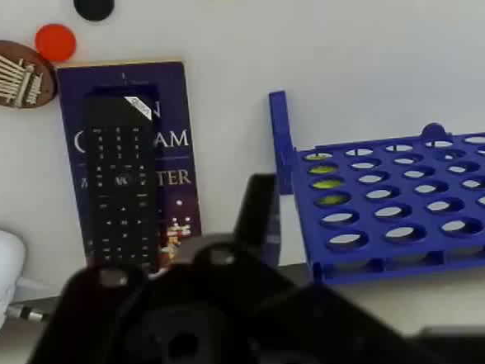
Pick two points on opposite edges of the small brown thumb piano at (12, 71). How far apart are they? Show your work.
True size ≈ 5.5 cm
Edges: (5, 107), (19, 43)
Size in pixels = √((19 - 5)² + (107 - 43)²) = 66 px
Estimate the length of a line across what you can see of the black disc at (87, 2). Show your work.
True size ≈ 3.4 cm
Edges: (72, 2), (115, 2)
Size in pixels = 115 - 72 = 43 px
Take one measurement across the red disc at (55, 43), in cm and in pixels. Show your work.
True size ≈ 3.4 cm
Edges: (34, 43), (76, 43)
Size in pixels = 76 - 34 = 42 px
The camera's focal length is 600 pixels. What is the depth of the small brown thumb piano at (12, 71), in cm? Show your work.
Depth = focal length · true size / size in pixels = 600 · 5.5 / 66 = 50.0 cm
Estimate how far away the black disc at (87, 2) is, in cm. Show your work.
Depth = focal length · true size / size in pixels = 600 · 3.4 / 43 = 47.4 cm
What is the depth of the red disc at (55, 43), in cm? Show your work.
Depth = focal length · true size / size in pixels = 600 · 3.4 / 42 = 48.6 cm
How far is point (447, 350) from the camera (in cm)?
9.0
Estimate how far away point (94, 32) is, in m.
0.522
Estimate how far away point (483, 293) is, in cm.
64.0
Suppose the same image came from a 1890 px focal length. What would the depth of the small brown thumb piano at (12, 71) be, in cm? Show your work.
Depth = focal length · true size / size in pixels = 1890 · 5.5 / 66 = 157.5 cm
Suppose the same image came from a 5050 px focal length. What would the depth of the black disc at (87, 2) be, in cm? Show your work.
Depth = focal length · true size / size in pixels = 5050 · 3.4 / 43 = 399.3 cm
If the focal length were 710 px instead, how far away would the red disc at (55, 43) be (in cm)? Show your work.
Depth = focal length · true size / size in pixels = 710 · 3.4 / 42 = 57.5 cm
